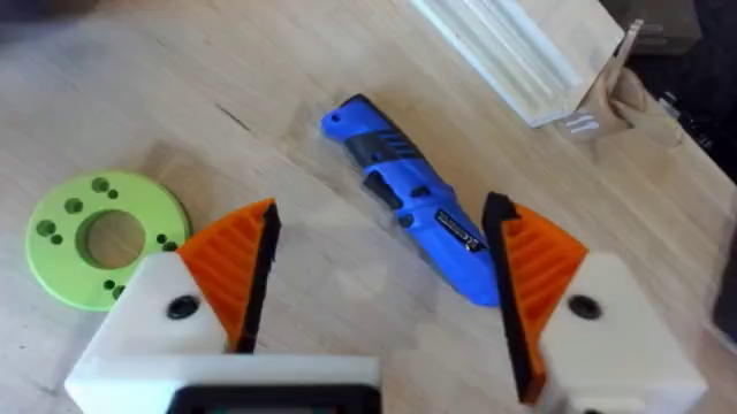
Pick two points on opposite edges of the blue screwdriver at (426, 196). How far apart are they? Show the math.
True size ≈ 5.0 cm
Edge pixels: (398, 221), (444, 181)
Apparent size = √((444 − 398)² + (221 − 181)²) = 61 px
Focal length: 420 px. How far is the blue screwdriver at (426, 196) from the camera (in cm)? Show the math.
Depth = focal length × true size ÷ apparent size = 420 × 5.0 ÷ 61 = 34.4 cm
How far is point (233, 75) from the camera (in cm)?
33.6
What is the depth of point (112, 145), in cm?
29.8
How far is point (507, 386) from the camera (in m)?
0.388
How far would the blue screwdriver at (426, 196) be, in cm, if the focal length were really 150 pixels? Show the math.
Depth = focal length × true size ÷ apparent size = 150 × 5.0 ÷ 61 = 12.3 cm
